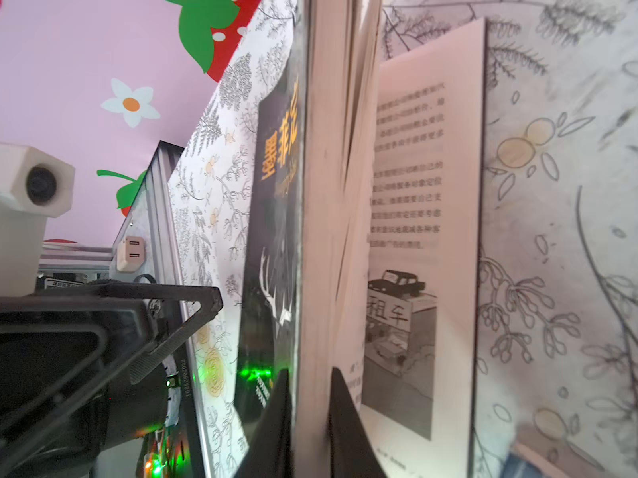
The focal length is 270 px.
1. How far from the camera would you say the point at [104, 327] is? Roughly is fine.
About 4 inches
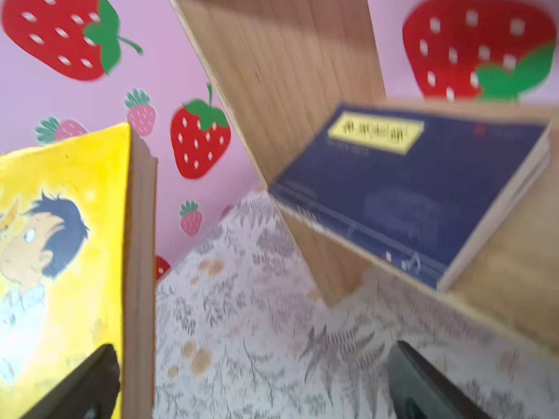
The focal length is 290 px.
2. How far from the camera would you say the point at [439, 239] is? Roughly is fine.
About 8 inches
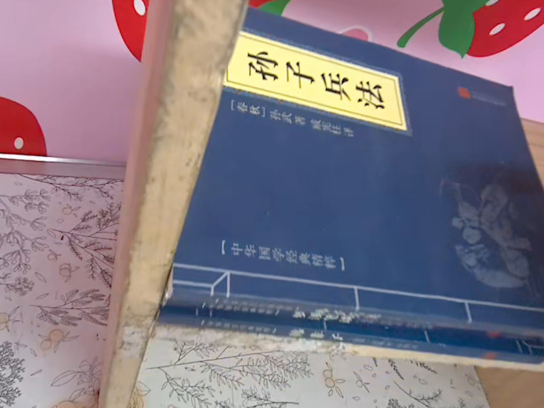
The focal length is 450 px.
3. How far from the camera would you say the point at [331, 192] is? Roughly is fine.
About 7 inches
